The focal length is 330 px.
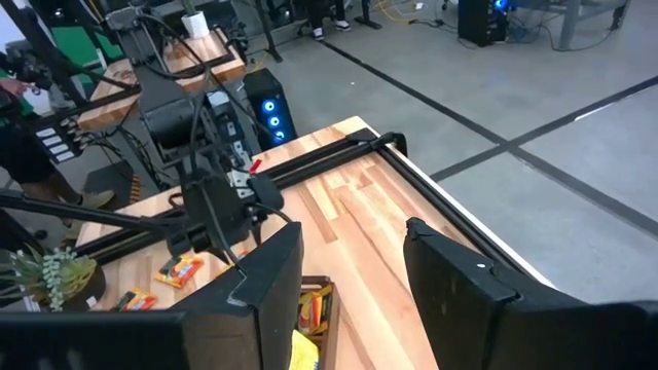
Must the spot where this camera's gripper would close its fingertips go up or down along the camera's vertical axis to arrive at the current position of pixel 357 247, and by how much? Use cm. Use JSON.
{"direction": "down", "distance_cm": 9.5}

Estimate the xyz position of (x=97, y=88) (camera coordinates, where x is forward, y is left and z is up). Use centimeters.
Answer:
(175.0, 121.0, 49.2)

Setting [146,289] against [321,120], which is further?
[321,120]

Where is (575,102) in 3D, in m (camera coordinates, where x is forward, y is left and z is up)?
(2.260, -1.691, 0.545)

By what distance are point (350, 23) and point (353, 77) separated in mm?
2053

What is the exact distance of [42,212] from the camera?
0.592 meters

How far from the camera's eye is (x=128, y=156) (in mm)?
1638

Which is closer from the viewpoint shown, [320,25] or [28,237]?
[28,237]

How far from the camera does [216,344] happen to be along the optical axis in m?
0.041

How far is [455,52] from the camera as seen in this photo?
10.937 ft

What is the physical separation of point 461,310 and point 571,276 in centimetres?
163.6

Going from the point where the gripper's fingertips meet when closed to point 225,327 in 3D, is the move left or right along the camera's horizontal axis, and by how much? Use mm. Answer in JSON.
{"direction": "left", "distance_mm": 24}

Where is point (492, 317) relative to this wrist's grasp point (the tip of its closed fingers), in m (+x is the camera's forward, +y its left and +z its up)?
(-0.048, -0.020, -0.006)

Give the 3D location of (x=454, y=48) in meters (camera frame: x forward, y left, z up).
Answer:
(3.432, -1.317, 1.373)

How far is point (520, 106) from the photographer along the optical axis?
93.44 inches

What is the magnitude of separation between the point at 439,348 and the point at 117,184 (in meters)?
2.976

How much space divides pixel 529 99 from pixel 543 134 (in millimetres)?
472

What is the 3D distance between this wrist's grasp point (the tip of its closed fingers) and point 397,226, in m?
0.514

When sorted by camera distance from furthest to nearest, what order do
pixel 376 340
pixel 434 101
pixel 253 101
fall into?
pixel 434 101
pixel 253 101
pixel 376 340

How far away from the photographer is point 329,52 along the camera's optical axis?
4206mm

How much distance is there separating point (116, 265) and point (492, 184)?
5.848 feet

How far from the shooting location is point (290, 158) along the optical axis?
33.39 inches

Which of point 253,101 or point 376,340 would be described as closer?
point 376,340

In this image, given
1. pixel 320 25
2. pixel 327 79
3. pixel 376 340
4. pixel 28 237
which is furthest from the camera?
pixel 320 25

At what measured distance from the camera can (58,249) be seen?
58.7cm

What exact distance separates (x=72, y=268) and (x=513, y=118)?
97.58 inches

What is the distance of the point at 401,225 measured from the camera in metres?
0.606
